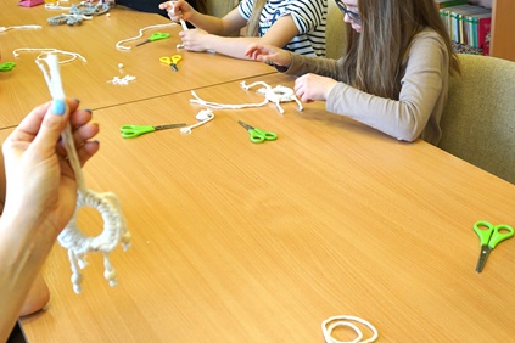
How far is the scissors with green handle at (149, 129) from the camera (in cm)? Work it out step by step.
Edge pixels: (119, 129), (186, 126)
Physical span ≈ 16.1 cm
Span in pixels = √((186 - 119)² + (129 - 126)²) = 67 px
Focal length ≈ 690 px
Depth = focal length · physical span / span in pixels = 690 · 16.1 / 67 = 165.8 cm
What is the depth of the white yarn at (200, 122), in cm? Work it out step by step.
Edge pixels: (180, 131), (213, 111)
Physical span ≈ 9.7 cm
Span in pixels = √((213 - 180)² + (131 - 111)²) = 39 px
Depth = focal length · physical span / span in pixels = 690 · 9.7 / 39 = 171.6 cm
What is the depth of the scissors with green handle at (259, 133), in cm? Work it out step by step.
Edge pixels: (237, 122), (278, 137)
Physical span ≈ 9.8 cm
Span in pixels = √((278 - 237)² + (137 - 122)²) = 44 px
Depth = focal length · physical span / span in pixels = 690 · 9.8 / 44 = 153.7 cm
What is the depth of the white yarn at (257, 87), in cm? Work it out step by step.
Edge pixels: (189, 100), (302, 102)
Physical span ≈ 29.9 cm
Span in pixels = √((302 - 189)² + (102 - 100)²) = 113 px
Depth = focal length · physical span / span in pixels = 690 · 29.9 / 113 = 182.6 cm
